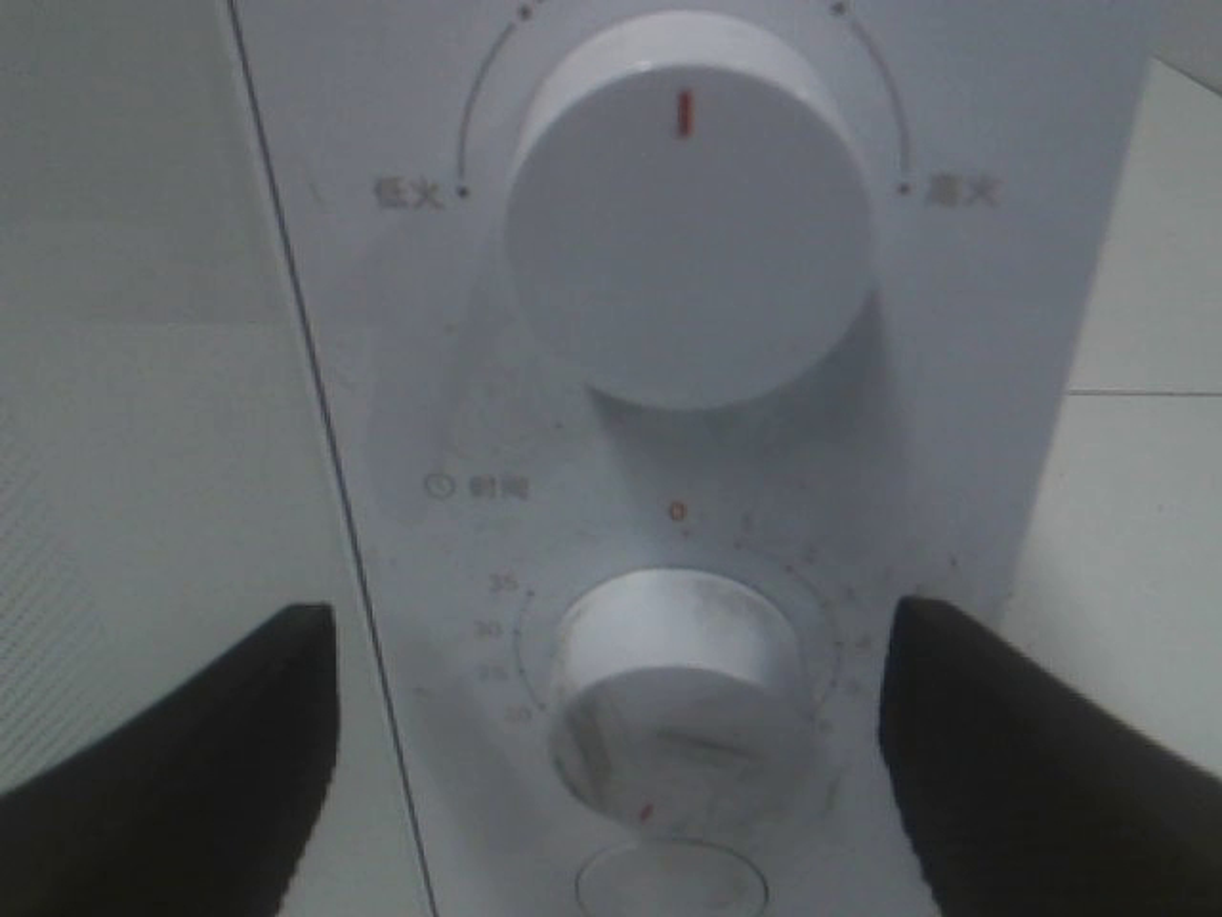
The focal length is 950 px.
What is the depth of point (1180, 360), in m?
0.438
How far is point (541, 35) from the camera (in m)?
0.099
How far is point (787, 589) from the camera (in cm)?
13.8
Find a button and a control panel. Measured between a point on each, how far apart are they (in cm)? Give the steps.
Button: at (673, 889), depth ≈ 18.0 cm
Control panel: at (384, 383), depth ≈ 12.3 cm
Difference across the image ≈ 10.1 cm
Depth difference = 18.0 - 12.3 = 5.7 cm
Straight-line distance = √(difference across the image² + depth difference²) = √(10.1² + 5.7²) = 11.6 cm
